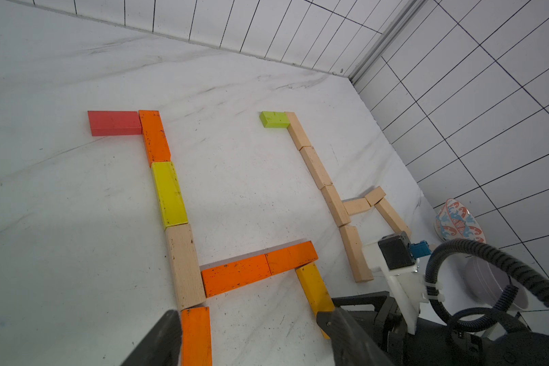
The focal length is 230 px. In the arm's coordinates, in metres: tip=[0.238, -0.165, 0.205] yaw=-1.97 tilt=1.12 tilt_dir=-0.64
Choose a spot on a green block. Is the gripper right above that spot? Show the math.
Green block: pixel (274, 120)
Where the gripper would land: (170, 342)
Gap right in the image ≈ 0.132 m
Gap up in the image ≈ 0.361 m
Image right, in the arm's axes = (cos(yaw), sin(yaw)) = (cos(-1.97), sin(-1.97)) = (-0.389, -0.921)
Image up, in the arm's axes = (-sin(yaw), cos(yaw)) = (0.921, -0.389)
Move = gap right * image right + gap up * image up = 0.132 * (-0.389, -0.921) + 0.361 * (0.921, -0.389) = (0.281, -0.262) m
Target = tip + move = (0.238, -0.165) + (0.281, -0.262) = (0.519, -0.427) m
Distance to move = sqrt(0.281^2 + (-0.262)^2) = 0.384 m
Lined up (within 0.02 m)? 0.384 >= 0.02, so no
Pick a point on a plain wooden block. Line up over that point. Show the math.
Plain wooden block: pixel (186, 274)
Where the gripper would land: (170, 342)
Gap right in the image ≈ 0.003 m
Gap up in the image ≈ 0.061 m
Image right, in the arm's axes = (cos(yaw), sin(yaw)) = (cos(-1.97), sin(-1.97)) = (-0.389, -0.921)
Image up, in the arm's axes = (-sin(yaw), cos(yaw)) = (0.921, -0.389)
Move = gap right * image right + gap up * image up = 0.003 * (-0.389, -0.921) + 0.061 * (0.921, -0.389) = (0.055, -0.026) m
Target = tip + move = (0.238, -0.165) + (0.055, -0.026) = (0.293, -0.191) m
Distance to move = sqrt(0.055^2 + (-0.026)^2) = 0.061 m
Lined up to begin with (within 0.02 m)? 0.061 >= 0.02, so no
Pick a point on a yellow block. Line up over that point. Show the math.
Yellow block: pixel (172, 206)
Where the gripper would land: (170, 342)
Gap right in the image ≈ -0.026 m
Gap up in the image ≈ 0.134 m
Image right, in the arm's axes = (cos(yaw), sin(yaw)) = (cos(-1.97), sin(-1.97)) = (-0.389, -0.921)
Image up, in the arm's axes = (-sin(yaw), cos(yaw)) = (0.921, -0.389)
Move = gap right * image right + gap up * image up = -0.026 * (-0.389, -0.921) + 0.134 * (0.921, -0.389) = (0.134, -0.028) m
Target = tip + move = (0.238, -0.165) + (0.134, -0.028) = (0.372, -0.193) m
Distance to move = sqrt(0.134^2 + (-0.028)^2) = 0.137 m
Lined up to begin with (within 0.02 m)? 0.137 >= 0.02, so no
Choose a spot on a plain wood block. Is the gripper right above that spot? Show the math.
Plain wood block: pixel (317, 171)
Where the gripper would land: (170, 342)
Gap right in the image ≈ 0.225 m
Gap up in the image ≈ 0.271 m
Image right, in the arm's axes = (cos(yaw), sin(yaw)) = (cos(-1.97), sin(-1.97)) = (-0.389, -0.921)
Image up, in the arm's axes = (-sin(yaw), cos(yaw)) = (0.921, -0.389)
Move = gap right * image right + gap up * image up = 0.225 * (-0.389, -0.921) + 0.271 * (0.921, -0.389) = (0.162, -0.313) m
Target = tip + move = (0.238, -0.165) + (0.162, -0.313) = (0.400, -0.478) m
Distance to move = sqrt(0.162^2 + (-0.313)^2) = 0.352 m
Lined up (within 0.02 m)? 0.352 >= 0.02, so no
